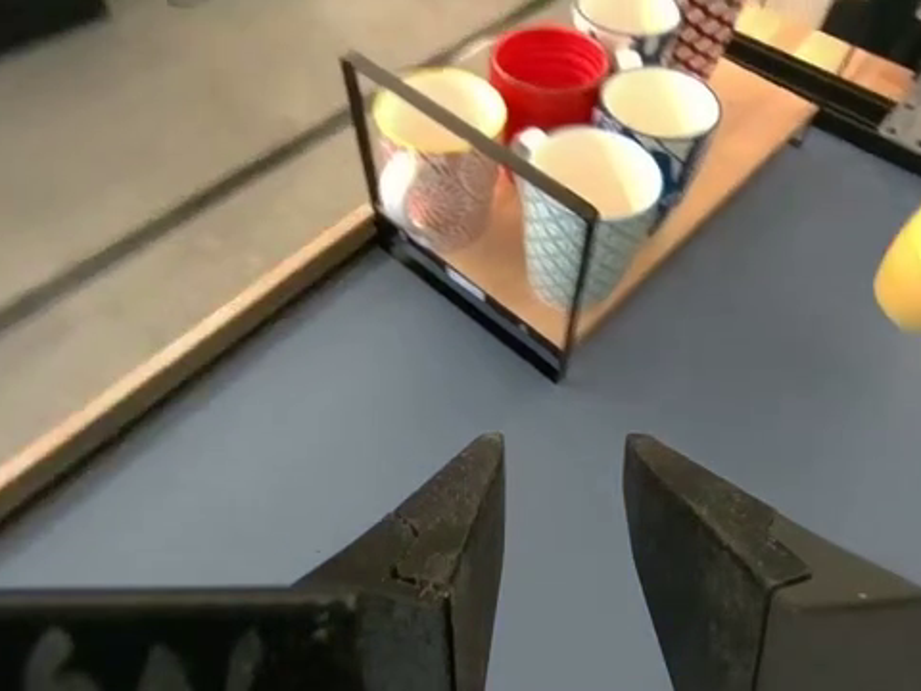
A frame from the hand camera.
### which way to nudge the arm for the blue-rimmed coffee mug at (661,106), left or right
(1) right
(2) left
1

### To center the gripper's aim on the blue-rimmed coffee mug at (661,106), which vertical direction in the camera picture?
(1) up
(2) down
1

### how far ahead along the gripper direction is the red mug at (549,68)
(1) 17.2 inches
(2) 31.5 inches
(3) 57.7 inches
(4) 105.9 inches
1

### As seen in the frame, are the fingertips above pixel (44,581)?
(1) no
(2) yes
2

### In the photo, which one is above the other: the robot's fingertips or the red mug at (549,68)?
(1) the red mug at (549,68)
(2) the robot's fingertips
1

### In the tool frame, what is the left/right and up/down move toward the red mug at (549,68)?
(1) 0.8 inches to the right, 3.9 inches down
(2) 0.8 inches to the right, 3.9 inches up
2

